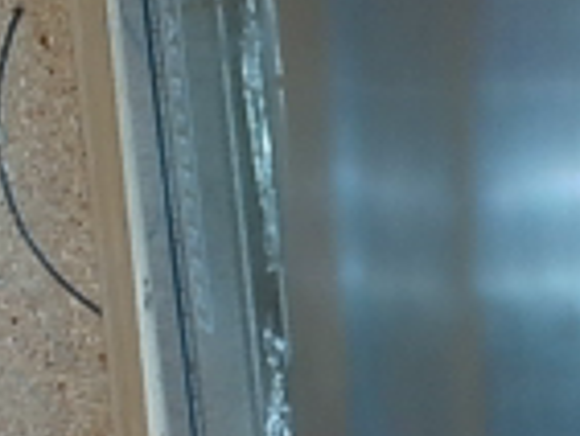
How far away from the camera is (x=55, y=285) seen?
29.4 cm

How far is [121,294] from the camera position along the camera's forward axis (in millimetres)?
293

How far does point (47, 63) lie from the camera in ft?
0.925

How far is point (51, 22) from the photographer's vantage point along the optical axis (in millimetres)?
280
